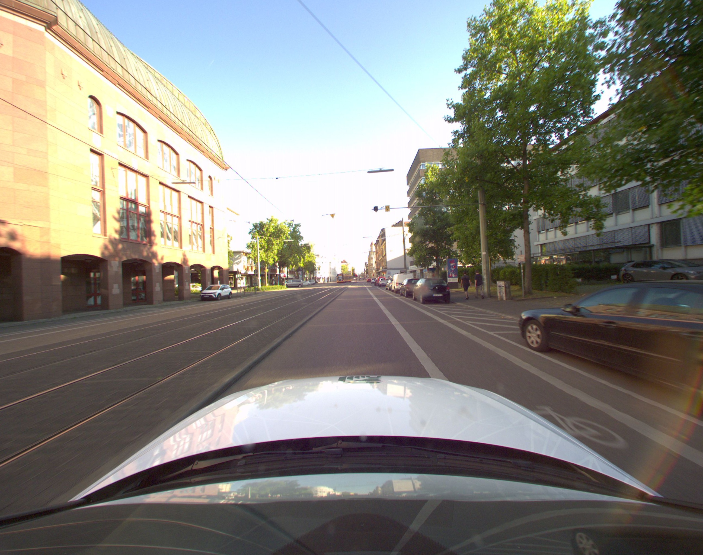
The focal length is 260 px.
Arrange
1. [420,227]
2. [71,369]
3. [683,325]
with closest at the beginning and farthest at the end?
[683,325] → [71,369] → [420,227]

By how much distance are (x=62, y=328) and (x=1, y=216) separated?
20.9 feet

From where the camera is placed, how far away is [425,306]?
13889mm

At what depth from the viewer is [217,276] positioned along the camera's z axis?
1410 inches

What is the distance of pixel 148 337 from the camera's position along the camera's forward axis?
8.07 meters

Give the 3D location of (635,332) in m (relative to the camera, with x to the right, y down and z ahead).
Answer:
(3.58, 0.71, 3.37)

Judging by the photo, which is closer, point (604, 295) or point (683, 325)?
point (683, 325)

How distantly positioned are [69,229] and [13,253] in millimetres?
2858

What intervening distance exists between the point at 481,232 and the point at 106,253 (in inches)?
959

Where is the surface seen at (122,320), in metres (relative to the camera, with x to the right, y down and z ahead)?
(-13.06, 2.47, 14.67)

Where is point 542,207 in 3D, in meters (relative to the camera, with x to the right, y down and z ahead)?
(9.66, -3.49, 13.67)

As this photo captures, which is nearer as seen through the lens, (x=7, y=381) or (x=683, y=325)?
(x=683, y=325)

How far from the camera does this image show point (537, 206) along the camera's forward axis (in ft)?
45.0

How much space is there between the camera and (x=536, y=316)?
530 cm

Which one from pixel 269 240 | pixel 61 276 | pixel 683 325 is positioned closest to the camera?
pixel 683 325

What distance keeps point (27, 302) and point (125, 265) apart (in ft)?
31.3

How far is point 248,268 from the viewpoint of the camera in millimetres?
57455

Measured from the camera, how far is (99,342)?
7771mm

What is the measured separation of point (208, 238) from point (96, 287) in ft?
36.5

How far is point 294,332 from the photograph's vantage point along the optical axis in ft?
25.1

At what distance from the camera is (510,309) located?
11.2 meters

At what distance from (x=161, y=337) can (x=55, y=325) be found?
11.5 meters

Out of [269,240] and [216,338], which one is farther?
[269,240]
